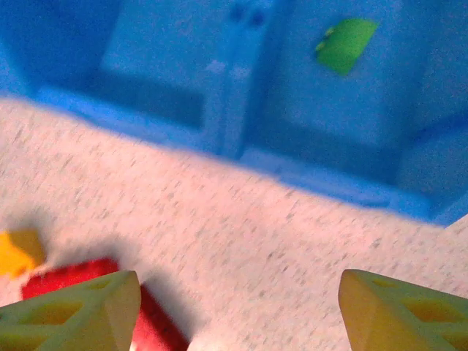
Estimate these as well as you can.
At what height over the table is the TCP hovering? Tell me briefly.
The tips are 0.148 metres up.
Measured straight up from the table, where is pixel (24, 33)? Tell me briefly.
Its height is 0.079 metres.
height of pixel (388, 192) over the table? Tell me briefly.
It's 0.057 metres up.
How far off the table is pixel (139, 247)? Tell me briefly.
It's 0.000 metres up.
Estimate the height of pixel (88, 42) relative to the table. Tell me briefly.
It's 0.026 metres up.
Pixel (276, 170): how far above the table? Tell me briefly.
Its height is 0.056 metres.
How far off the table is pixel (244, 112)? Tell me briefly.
Its height is 0.092 metres.
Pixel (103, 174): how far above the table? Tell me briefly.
It's 0.000 metres up.
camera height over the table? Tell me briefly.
The camera is at 0.244 metres.
